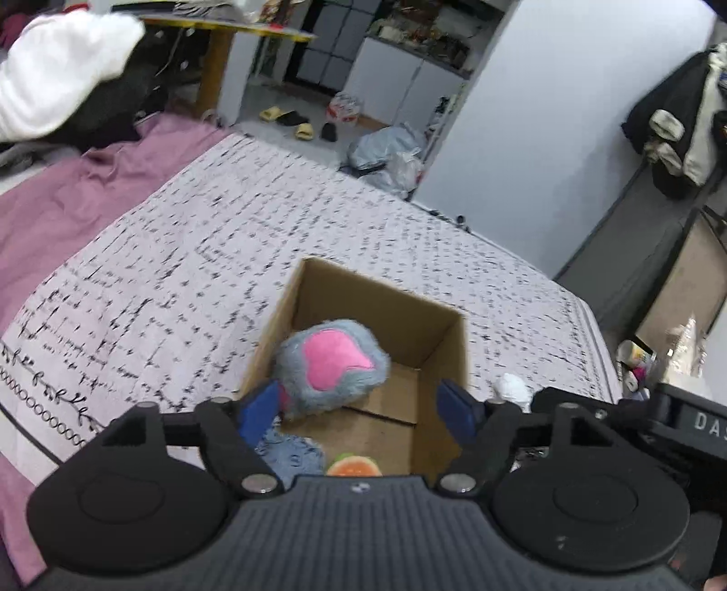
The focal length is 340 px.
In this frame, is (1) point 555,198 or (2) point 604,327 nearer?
(2) point 604,327

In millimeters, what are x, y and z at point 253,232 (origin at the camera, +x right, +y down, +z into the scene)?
(-143, -96, 435)

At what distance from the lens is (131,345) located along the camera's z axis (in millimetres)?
246

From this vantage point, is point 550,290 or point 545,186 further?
point 545,186

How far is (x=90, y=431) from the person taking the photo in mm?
193

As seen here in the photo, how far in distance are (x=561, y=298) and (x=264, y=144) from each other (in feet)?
2.375

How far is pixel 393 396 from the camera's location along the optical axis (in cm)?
31.8

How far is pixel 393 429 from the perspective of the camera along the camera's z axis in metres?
0.298

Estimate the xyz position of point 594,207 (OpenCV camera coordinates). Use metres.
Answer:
(1.167, -0.477, 1.333)

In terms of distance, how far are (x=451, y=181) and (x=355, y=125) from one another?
1.252 m

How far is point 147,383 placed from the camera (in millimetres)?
231

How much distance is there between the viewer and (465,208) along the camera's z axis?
1.557 metres

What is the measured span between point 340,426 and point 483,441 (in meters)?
0.228

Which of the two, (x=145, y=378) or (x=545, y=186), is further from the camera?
(x=545, y=186)

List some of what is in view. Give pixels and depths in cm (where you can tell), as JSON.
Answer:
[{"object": "open cardboard box", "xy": [447, 337], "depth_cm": 30.5}, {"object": "orange-and-green soft toy", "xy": [354, 466], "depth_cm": 22.9}, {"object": "patterned sheet", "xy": [204, 236], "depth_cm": 38.5}, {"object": "purple cover", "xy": [67, 195]}]

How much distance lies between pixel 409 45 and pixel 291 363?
2762 mm

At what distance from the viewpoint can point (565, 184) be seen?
1.318m

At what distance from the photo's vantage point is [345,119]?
7.430ft
